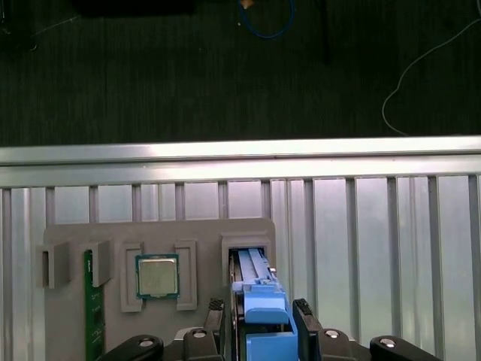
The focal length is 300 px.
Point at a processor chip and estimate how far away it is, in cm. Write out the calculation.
Pixel: (158, 270)
Edges: (157, 254), (157, 298)
Size in the image = 298 - 254 = 44 px
True size ≈ 3.7 cm
Distance = focal length * true size / size in the image = 300 * 3.7 / 44 = 25.2 cm
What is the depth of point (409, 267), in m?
0.277
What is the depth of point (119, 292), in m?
0.262
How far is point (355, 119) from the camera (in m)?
1.104
